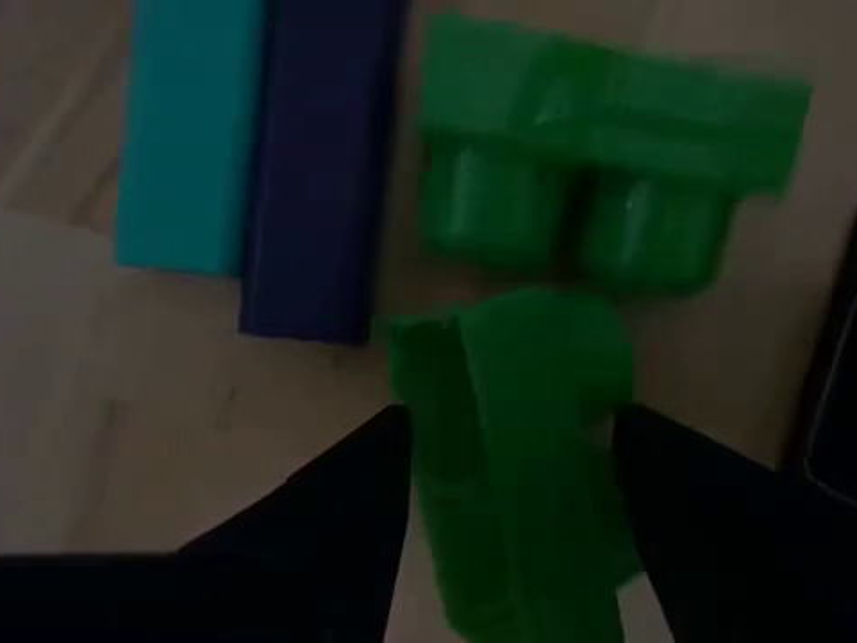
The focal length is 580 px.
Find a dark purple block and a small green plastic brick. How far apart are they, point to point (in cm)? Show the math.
Dark purple block: at (336, 38), depth ~ 10.9 cm
Small green plastic brick: at (554, 113), depth ~ 9.4 cm
Gap across the image ~ 4.4 cm
Depth gap = 10.9 - 9.4 = 1.5 cm
Total distance = sqrt(gap across the image**2 + depth gap**2) = sqrt(4.4**2 + 1.5**2) = 4.6 cm
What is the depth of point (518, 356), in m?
0.099
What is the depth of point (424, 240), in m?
0.104
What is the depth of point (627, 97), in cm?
9.4
